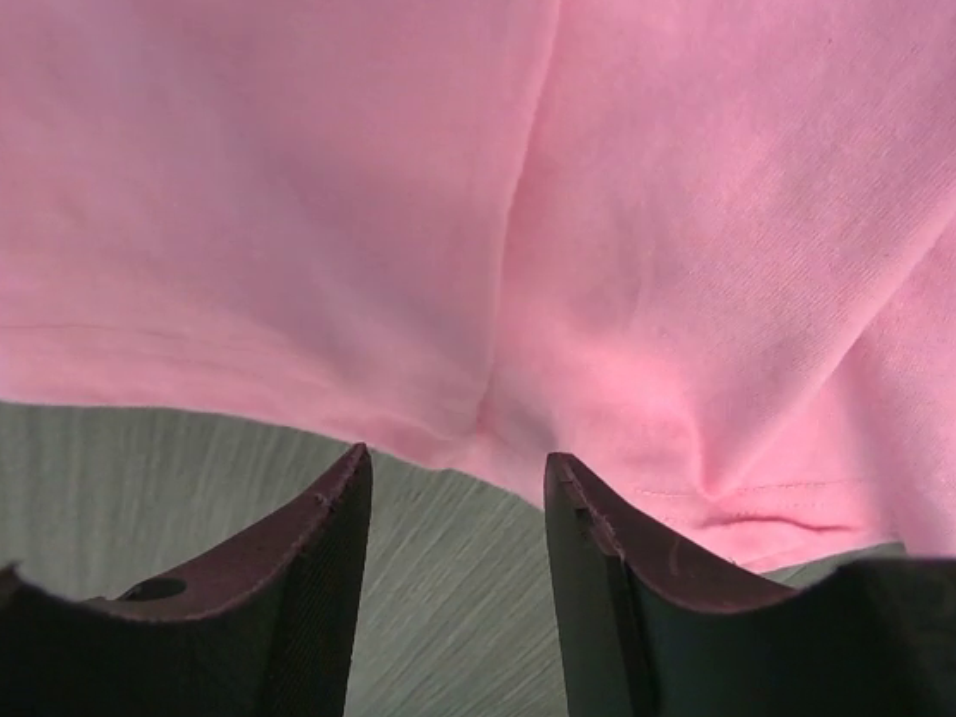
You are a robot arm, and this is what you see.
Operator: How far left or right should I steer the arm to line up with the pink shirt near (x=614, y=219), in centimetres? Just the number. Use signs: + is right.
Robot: 3.2
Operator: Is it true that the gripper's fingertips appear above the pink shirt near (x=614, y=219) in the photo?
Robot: no
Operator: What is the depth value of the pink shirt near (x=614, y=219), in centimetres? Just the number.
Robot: 13.8
